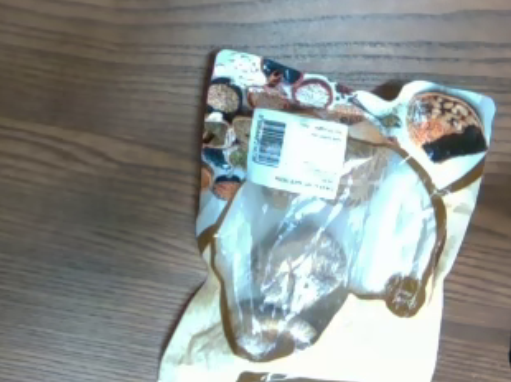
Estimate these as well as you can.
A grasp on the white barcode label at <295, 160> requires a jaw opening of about 50 millimetres.
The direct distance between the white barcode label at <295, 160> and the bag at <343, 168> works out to 26 millimetres.
